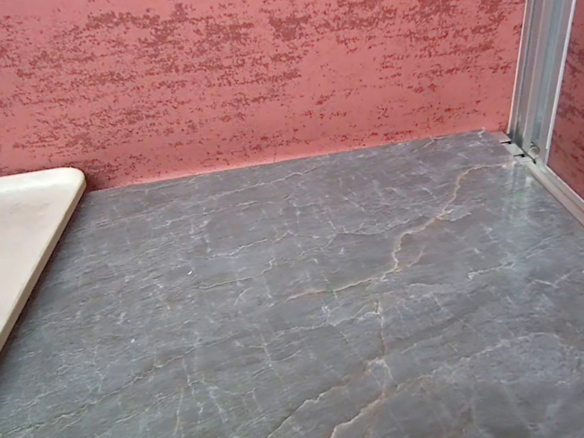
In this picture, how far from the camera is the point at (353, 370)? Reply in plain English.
The point at (353, 370) sits 257 mm from the camera.
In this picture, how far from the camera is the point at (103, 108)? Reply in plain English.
The point at (103, 108) sits 455 mm from the camera.
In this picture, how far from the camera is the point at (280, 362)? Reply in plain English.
The point at (280, 362) sits 270 mm from the camera.
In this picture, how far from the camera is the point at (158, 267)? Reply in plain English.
The point at (158, 267) sits 356 mm from the camera.
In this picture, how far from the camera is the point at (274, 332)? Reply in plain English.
The point at (274, 332) sits 288 mm from the camera.
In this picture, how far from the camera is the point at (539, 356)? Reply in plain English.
The point at (539, 356) sits 243 mm from the camera.
